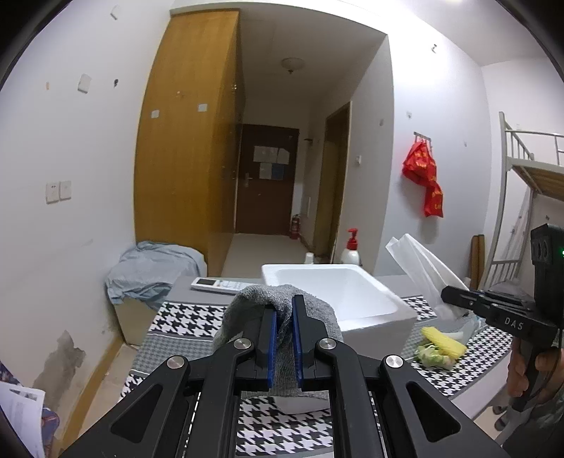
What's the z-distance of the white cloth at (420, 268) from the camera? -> 19.8 cm.
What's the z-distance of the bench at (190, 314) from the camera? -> 44.5 cm.
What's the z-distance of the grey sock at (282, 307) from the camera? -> 10.7 cm.
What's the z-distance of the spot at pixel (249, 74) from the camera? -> 234.2 cm.
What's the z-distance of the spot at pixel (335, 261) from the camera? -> 241.1 cm.
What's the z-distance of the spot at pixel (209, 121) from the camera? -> 122.2 cm.
